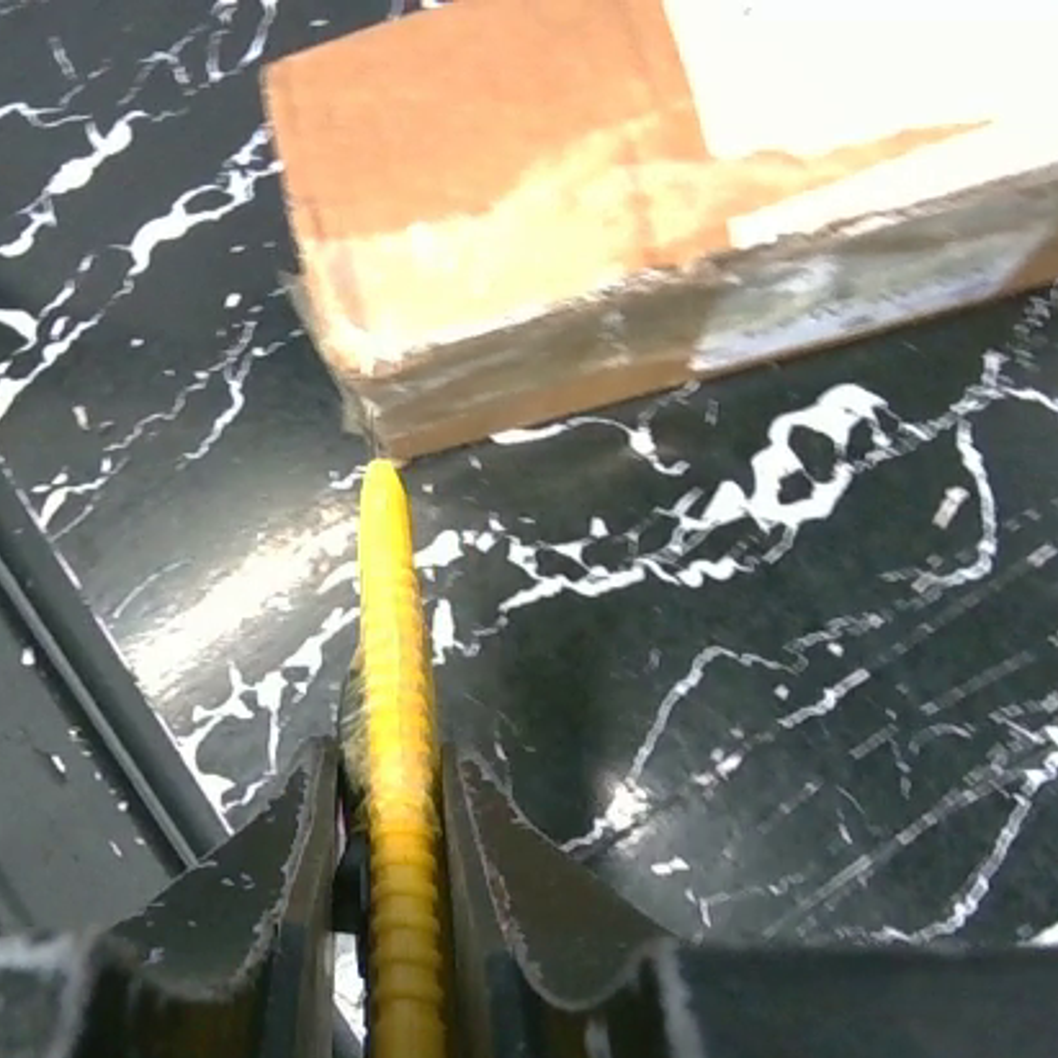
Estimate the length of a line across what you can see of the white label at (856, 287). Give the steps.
Actual size ≈ 7.5 cm
Edges: (705, 328), (1043, 237)
Size in pixels = √((1043 - 705)² + (328 - 237)²) = 350 px
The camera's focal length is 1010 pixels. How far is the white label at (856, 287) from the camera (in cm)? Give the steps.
Depth = focal length × actual size / size in pixels = 1010 × 7.5 / 350 = 21.6 cm
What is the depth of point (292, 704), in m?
0.271
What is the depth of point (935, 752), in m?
0.247
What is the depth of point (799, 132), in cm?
19.1
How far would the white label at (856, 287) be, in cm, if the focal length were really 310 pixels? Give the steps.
Depth = focal length × actual size / size in pixels = 310 × 7.5 / 350 = 6.6 cm
